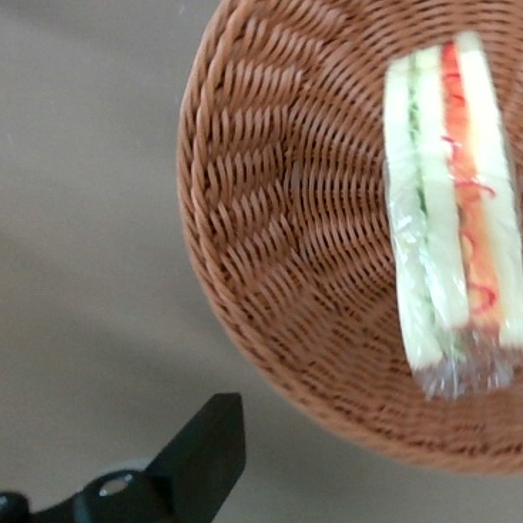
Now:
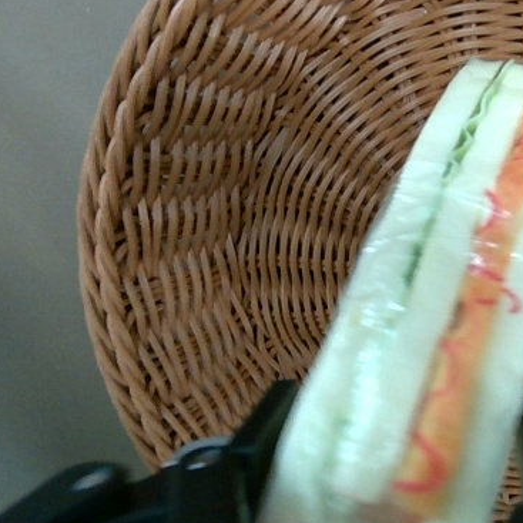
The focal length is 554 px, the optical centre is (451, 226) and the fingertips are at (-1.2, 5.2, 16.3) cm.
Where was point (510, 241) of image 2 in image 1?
[471, 159]
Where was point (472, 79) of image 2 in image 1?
[398, 73]
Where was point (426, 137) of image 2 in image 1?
[389, 124]
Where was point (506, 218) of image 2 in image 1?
[461, 147]
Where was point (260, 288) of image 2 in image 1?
[327, 276]
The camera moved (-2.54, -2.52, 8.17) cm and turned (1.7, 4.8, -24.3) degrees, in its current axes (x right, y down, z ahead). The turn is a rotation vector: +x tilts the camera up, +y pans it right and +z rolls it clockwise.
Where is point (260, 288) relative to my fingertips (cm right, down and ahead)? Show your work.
Match in image 1: (327, 276)
Lens distortion: small
Without the rotation = (327, 276) rotated by (-1.7, -4.8, 24.3) degrees = (265, 227)
Parallax in y = 227 − 288 = -61 px
Pixels from centre = 227 − 226 = 1 px
Depth = (focal length × move down − pixels from centre × move ahead) / parallax = (554 × (-2.52) − 1 × 8.17) / (-61) = (-1396.08 − 8.17) / (-61) = -1404.25 / (-61) = 23.0 cm
Right of the camera = (x − centre x) × depth / focal length = (260 − 451) × 23.0 / 554 = -7.9 cm
Down from the camera = (y − centre y) × depth / focal length = (288 − 226) × 23.0 / 554 = 2.6 cm
Offset = (right, down, depth) − fingertips = (-7.9, 2.6, 23.0) − (-1.2, 5.2, 16.3) = (-6.7, -2.6, 6.7) cm
Would the fingertips close on that exact spot? no
